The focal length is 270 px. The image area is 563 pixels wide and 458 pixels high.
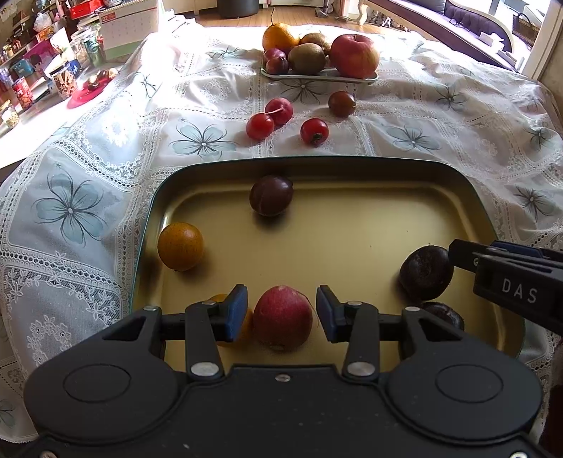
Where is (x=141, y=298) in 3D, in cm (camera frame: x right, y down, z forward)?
(-10.8, 5.4, 17.9)

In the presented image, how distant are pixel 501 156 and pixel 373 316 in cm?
38.3

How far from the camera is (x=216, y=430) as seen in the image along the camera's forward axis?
41mm

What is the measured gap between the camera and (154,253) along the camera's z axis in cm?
20.6

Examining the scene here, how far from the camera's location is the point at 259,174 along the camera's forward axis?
24.2 cm

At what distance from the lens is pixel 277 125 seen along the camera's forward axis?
1.076ft

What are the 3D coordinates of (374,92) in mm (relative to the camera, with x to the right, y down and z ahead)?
(147, -215, 362)

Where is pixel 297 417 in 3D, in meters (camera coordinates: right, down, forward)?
(0.003, 0.039, 0.045)

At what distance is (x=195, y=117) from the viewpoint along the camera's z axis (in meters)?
0.31

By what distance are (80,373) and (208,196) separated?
21.3 centimetres

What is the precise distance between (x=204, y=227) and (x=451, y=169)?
0.25 m

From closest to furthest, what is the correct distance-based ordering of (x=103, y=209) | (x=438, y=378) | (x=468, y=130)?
1. (x=438, y=378)
2. (x=103, y=209)
3. (x=468, y=130)

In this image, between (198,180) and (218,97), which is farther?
(218,97)

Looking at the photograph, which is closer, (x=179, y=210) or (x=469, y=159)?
(x=179, y=210)

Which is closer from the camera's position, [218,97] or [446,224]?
[446,224]

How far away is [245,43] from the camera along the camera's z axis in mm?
435

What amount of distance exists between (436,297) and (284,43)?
17.17 inches

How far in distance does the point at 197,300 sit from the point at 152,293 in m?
0.04

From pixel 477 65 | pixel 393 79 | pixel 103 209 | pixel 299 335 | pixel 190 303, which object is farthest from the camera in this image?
pixel 477 65

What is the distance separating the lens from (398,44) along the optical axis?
1.953 feet

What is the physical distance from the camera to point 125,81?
323 millimetres

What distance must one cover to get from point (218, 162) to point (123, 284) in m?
0.14

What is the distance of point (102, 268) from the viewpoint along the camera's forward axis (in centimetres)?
18.5
